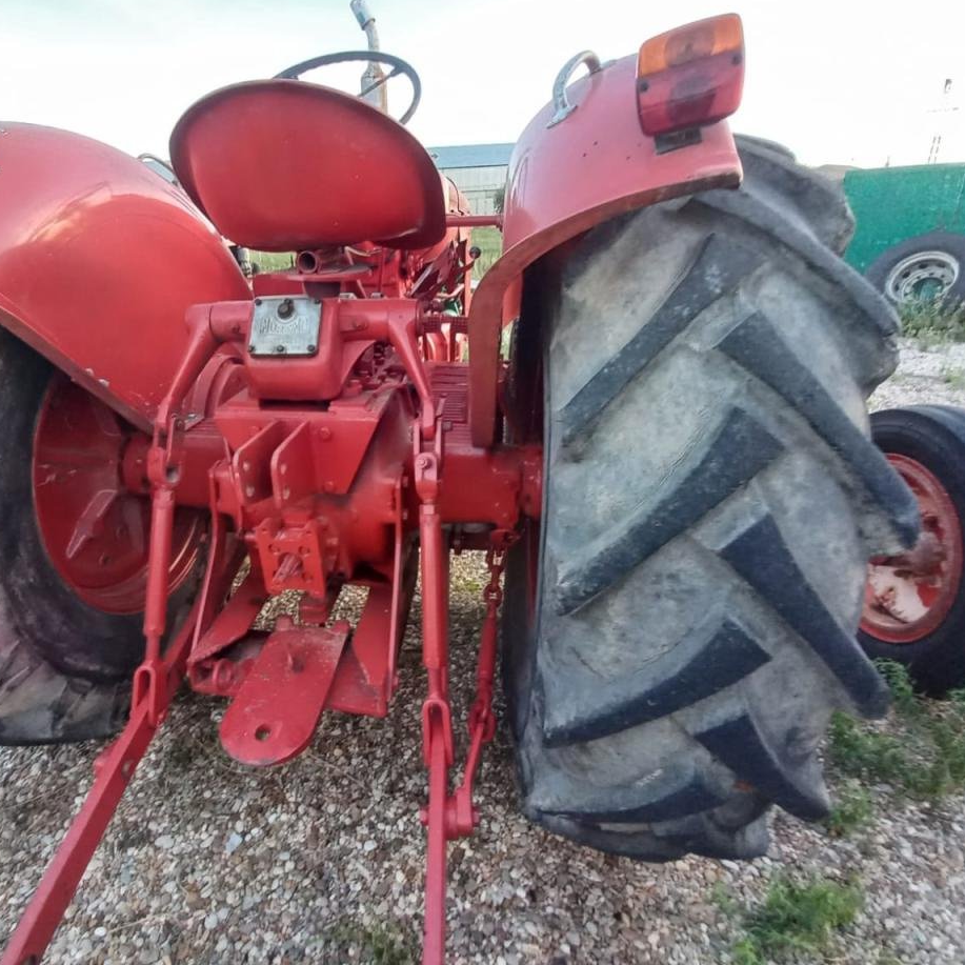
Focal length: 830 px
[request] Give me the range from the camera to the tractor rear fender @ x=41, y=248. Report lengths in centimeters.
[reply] Maybe 145.7 centimeters.
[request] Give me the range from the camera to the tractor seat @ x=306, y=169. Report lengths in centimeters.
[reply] Maybe 140.5 centimeters.
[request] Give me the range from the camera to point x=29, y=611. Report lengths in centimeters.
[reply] Maybe 153.7 centimeters.
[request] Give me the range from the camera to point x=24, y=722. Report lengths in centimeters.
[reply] Maybe 152.7 centimeters.
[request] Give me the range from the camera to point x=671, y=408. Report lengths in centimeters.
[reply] Maybe 106.7 centimeters.
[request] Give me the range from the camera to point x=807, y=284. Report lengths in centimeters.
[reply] Maybe 105.0 centimeters.
